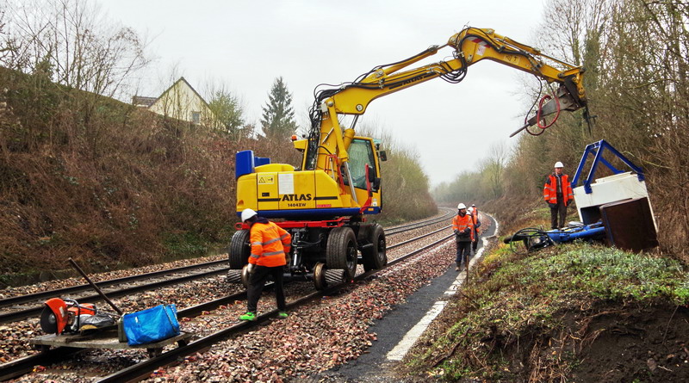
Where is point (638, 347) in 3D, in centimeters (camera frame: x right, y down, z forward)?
(236, 125, 359)

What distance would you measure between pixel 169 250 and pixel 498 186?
6532 centimetres

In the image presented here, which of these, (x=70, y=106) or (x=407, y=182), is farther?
(x=407, y=182)

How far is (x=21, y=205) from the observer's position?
12125 millimetres

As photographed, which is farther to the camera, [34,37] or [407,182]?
[407,182]

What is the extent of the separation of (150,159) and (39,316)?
1230cm

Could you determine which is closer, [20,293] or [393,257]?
[20,293]

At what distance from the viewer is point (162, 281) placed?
9.25 m

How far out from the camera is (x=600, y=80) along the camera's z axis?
1436 cm

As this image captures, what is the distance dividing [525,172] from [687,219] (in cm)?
3574

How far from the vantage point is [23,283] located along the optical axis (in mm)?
10125

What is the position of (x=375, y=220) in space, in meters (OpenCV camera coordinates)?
(2.15, 2.06, 31.53)

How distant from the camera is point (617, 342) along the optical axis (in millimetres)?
3727

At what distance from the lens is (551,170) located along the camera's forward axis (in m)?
26.4

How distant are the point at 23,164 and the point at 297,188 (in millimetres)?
9223

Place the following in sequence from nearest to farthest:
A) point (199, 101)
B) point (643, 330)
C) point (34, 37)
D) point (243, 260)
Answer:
point (643, 330) < point (243, 260) < point (34, 37) < point (199, 101)

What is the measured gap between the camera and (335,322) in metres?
6.52

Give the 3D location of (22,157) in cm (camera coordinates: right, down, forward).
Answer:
(-927, -99, 1292)

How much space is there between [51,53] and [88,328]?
13.3 meters

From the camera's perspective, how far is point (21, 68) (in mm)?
13695

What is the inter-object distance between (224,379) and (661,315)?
3.93 metres

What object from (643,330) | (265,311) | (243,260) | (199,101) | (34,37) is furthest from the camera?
(199,101)

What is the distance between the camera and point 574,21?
21.6 m
